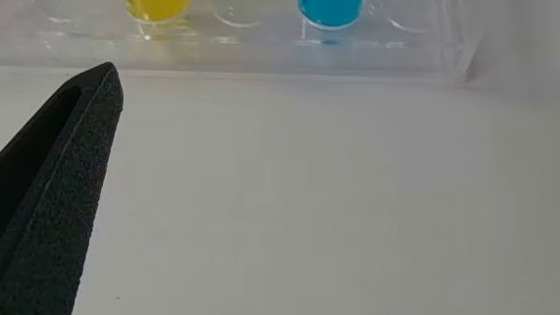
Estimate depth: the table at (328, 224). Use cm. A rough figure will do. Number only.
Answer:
27
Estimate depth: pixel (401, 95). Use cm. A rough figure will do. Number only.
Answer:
30
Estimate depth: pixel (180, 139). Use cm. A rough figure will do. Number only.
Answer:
29
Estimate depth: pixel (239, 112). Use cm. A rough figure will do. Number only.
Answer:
29
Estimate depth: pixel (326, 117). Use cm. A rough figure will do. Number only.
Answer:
29
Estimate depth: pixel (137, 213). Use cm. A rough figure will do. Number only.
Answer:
27
